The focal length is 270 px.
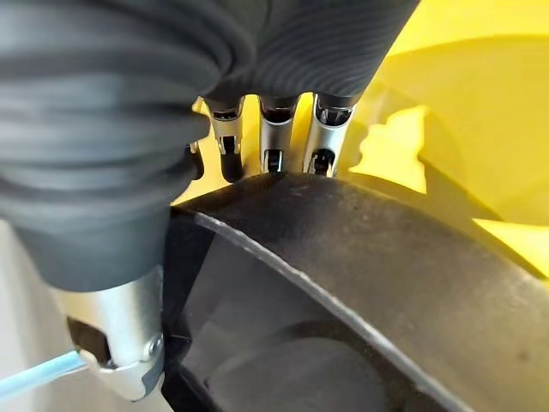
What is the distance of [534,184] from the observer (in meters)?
0.105

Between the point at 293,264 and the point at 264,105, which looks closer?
the point at 293,264

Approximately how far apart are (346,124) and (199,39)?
78 millimetres

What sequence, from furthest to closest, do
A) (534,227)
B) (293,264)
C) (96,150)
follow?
(534,227) → (293,264) → (96,150)

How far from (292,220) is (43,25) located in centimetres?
6.2

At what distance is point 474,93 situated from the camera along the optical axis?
11.1 centimetres

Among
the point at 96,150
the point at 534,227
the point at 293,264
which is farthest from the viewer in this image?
the point at 534,227

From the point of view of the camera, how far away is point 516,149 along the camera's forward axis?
0.106 meters

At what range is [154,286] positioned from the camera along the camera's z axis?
0.073 meters

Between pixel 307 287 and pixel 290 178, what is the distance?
0.146ft

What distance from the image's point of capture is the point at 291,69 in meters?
0.072

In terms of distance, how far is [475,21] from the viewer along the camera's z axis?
107 millimetres

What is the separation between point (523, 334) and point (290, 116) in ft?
0.334

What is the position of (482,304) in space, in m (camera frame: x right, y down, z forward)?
(0.054, 0.021, 0.066)

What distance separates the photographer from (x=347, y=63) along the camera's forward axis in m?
0.072

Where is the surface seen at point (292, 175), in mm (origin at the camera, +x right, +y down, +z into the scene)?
(11, -16, 98)

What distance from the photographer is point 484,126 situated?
111 mm

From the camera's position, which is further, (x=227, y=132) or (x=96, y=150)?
(x=227, y=132)

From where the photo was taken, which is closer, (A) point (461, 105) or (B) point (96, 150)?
(B) point (96, 150)

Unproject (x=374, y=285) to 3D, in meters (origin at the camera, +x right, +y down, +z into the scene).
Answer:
(0.027, 0.016, 0.065)

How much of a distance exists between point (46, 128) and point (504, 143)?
5.81 inches

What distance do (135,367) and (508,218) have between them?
149 mm

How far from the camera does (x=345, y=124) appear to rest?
110 mm
